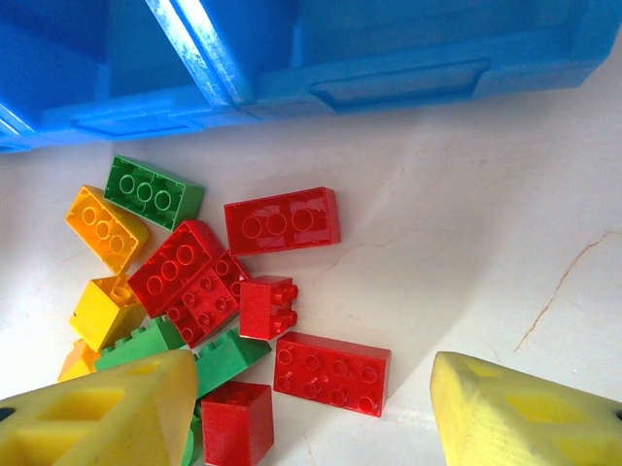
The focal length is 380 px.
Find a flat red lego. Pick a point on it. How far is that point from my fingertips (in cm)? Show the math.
Where the fingertips would meet: pixel (314, 369), depth ≈ 9.4 cm
Flat red lego: pixel (330, 374), depth ≈ 20.9 cm
Ahead = object depth − fingertip depth = 20.9 − 9.4 = 11.5 cm
Right of the fingertips ≈ 1.1 cm
Down from the fingertips ≈ 4.4 cm
Distance = √(ahead² + right² + down²) = √(11.5² + 1.1² + 4.4²) = 12.4 cm
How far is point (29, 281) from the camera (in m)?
0.32
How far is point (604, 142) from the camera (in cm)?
18.0
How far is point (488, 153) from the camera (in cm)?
19.8
